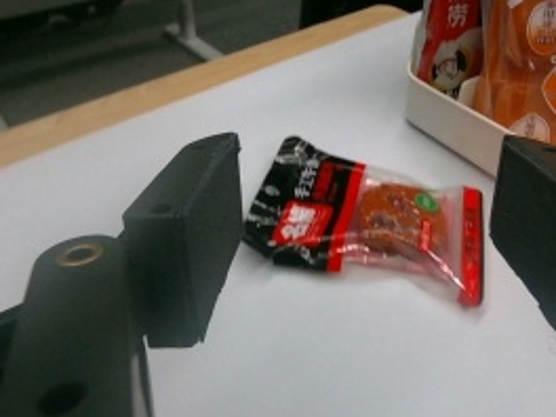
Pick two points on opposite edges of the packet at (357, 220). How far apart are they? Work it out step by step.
Physical span: about 15.5 cm
Edge pixels: (257, 192), (482, 257)
Span in the image = sqrt((482 - 257)^2 + (257 - 192)^2) = 234 px
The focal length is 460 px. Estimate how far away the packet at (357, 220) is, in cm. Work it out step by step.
Depth = focal length * physical span / span in the image = 460 * 15.5 / 234 = 30.5 cm
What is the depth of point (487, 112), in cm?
35.2
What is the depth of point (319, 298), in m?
0.274
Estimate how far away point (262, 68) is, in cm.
48.2
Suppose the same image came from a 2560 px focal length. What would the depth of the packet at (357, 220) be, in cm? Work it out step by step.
Depth = focal length * physical span / span in the image = 2560 * 15.5 / 234 = 169.6 cm
